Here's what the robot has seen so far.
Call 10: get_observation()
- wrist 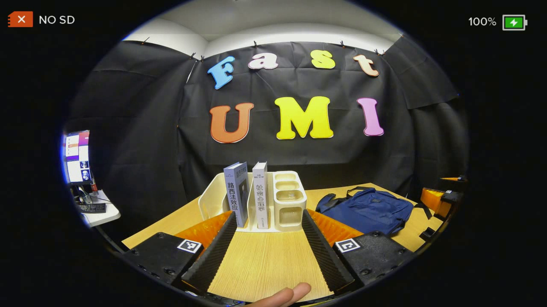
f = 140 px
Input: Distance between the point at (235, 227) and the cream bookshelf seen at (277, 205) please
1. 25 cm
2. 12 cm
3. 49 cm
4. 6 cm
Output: 1. 25 cm
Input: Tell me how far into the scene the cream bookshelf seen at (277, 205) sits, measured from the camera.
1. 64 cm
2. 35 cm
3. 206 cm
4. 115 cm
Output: 2. 35 cm
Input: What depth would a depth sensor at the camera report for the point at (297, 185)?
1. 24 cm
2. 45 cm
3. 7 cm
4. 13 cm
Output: 2. 45 cm
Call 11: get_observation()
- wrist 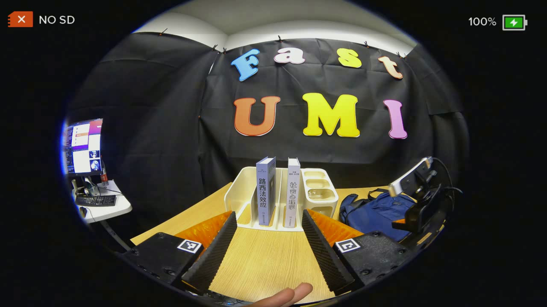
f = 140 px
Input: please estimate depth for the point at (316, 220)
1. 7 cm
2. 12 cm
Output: 2. 12 cm
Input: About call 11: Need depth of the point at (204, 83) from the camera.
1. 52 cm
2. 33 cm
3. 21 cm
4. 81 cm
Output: 4. 81 cm
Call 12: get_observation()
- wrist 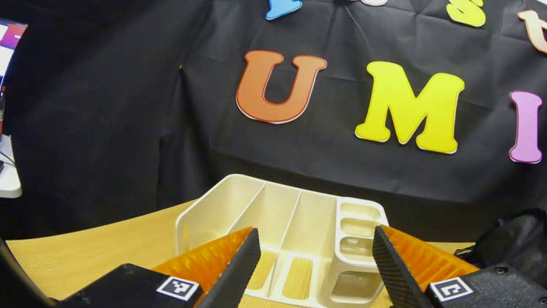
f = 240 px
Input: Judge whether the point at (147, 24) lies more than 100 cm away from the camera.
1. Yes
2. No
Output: 2. No
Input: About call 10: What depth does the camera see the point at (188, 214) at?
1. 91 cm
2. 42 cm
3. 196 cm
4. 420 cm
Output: 2. 42 cm
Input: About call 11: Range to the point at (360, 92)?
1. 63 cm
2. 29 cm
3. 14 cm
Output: 1. 63 cm
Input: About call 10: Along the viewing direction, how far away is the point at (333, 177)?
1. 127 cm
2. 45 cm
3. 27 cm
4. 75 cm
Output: 4. 75 cm
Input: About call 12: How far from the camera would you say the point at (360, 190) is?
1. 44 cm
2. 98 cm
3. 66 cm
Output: 3. 66 cm
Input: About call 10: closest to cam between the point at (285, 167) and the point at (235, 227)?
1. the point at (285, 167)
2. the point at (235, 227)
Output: 2. the point at (235, 227)
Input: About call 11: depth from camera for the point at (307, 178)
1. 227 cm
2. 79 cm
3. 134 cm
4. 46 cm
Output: 4. 46 cm
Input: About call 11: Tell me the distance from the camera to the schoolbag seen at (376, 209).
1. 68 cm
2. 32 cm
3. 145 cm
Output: 2. 32 cm
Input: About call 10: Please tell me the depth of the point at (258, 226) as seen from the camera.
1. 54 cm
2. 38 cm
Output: 2. 38 cm
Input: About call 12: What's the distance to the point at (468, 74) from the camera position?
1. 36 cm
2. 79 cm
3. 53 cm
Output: 3. 53 cm
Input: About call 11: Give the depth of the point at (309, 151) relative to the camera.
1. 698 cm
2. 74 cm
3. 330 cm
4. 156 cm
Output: 2. 74 cm
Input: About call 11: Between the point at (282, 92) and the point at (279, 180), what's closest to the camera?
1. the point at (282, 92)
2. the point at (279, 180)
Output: 2. the point at (279, 180)
